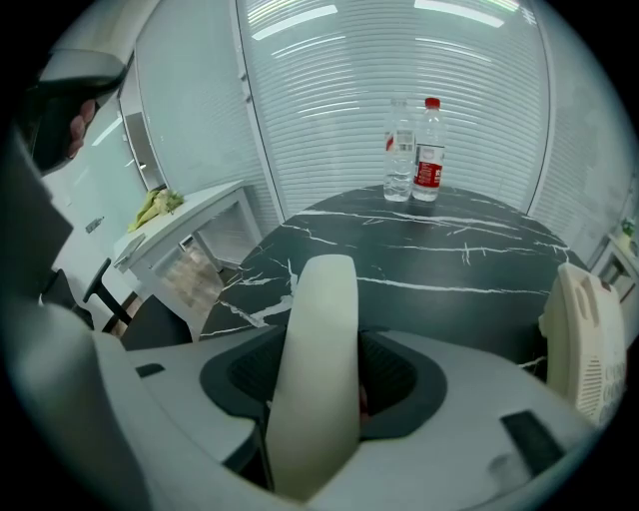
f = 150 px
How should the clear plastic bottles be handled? grip gently, keep upright
What's the additional depth of point [392, 277] compared with point [393, 303] (centimetres)? Answer in a sentence. Point [392, 277] is farther from the camera than point [393, 303] by 2.3 cm.
Please compute the straight-line distance between point [291, 255] and the handset near [319, 369]. Use centimetres. Answer in a sentence. Point [291, 255] and the handset near [319, 369] are 15.1 cm apart.
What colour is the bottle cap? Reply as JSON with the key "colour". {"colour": "red"}
Would you say point [291, 255] is behind point [326, 367], depth-wise, from the camera's view? Write 1 for yes and 0 for no. 1
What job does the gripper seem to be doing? moving a phone handset
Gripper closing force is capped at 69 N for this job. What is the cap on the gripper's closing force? 69 N
Please tell me the depth of the handset near [319, 369] as seen from the camera. Use centimetres. Answer in a sentence. From the viewpoint of this photo, the handset near [319, 369] is 8.8 cm away.
